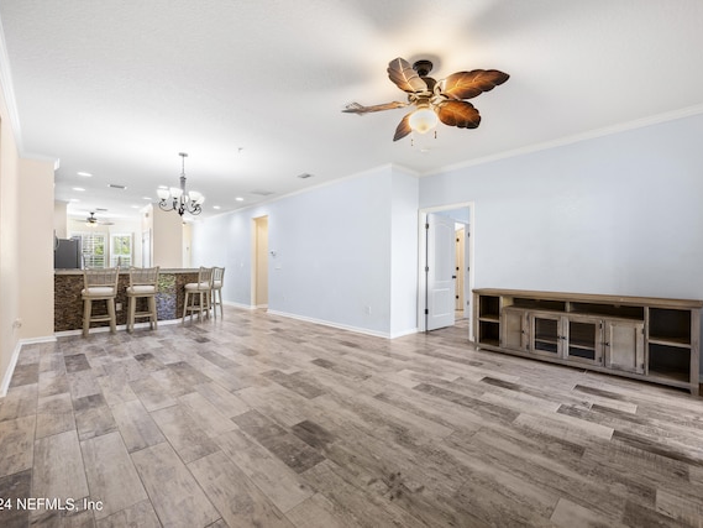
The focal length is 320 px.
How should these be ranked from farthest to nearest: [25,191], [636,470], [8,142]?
[25,191], [8,142], [636,470]

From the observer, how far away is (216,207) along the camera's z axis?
862 centimetres

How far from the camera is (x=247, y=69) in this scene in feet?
8.58

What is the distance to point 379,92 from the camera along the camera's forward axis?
2.88m

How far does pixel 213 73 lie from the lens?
2.66m

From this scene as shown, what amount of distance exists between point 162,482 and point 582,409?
9.35ft

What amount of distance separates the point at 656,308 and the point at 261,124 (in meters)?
4.46

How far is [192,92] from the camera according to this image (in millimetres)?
2940

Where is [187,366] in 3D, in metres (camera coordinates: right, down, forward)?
(-1.78, 1.11, 3.56)

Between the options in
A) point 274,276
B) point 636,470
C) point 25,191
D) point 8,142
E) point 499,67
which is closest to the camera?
point 636,470

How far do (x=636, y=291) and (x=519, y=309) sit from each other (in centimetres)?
115

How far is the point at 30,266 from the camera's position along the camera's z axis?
4592 mm

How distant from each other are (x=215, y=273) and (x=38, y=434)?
479cm

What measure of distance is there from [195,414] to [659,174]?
15.8ft

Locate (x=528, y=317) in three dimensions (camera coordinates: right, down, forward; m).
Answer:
(2.07, 0.62, 3.69)

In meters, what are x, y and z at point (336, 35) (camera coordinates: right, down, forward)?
(-0.10, -1.55, 2.18)

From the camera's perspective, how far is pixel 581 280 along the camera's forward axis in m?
3.67

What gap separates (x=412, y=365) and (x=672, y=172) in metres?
3.28

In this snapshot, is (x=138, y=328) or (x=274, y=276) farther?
(x=274, y=276)

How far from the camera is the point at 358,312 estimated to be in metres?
5.37

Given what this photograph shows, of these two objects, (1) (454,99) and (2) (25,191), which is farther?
(2) (25,191)

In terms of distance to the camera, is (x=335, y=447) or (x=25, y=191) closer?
(x=335, y=447)

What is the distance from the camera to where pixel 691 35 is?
2.06m
